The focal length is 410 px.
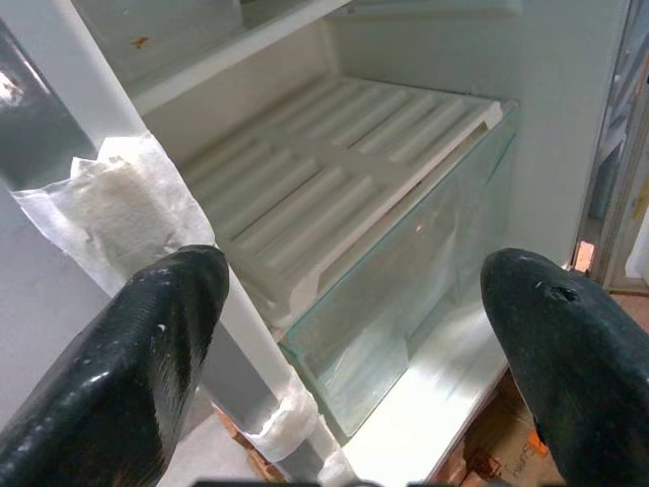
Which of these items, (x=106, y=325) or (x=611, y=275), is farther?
(x=611, y=275)

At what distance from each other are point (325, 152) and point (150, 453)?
352mm

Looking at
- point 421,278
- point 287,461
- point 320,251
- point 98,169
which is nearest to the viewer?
point 98,169

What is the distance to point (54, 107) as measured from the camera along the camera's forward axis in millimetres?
96

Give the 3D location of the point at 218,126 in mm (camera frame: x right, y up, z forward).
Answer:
(-127, 133, 478)

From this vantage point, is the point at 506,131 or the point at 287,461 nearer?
the point at 287,461

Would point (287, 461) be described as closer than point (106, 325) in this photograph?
No

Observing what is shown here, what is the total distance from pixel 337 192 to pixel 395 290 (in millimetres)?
129

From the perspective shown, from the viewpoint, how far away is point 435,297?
1.582 feet

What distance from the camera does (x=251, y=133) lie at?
1.544 feet

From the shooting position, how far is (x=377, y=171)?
350 mm

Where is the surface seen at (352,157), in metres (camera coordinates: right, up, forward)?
(0.022, 0.076, 0.375)

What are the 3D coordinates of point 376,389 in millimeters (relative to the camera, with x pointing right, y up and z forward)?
(52, -157, 440)

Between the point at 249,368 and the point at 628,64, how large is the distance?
406 mm

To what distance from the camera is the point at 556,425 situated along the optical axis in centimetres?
7.4

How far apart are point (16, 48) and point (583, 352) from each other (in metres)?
0.125

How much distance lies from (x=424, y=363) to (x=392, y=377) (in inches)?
1.72

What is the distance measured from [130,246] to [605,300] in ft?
0.343

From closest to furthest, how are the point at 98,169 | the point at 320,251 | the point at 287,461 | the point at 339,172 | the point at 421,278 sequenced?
the point at 98,169 < the point at 287,461 < the point at 320,251 < the point at 339,172 < the point at 421,278

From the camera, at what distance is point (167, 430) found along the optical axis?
0.233 feet

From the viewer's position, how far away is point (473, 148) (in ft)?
1.279

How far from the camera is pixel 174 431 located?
0.075m

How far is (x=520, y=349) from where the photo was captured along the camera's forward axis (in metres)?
0.084
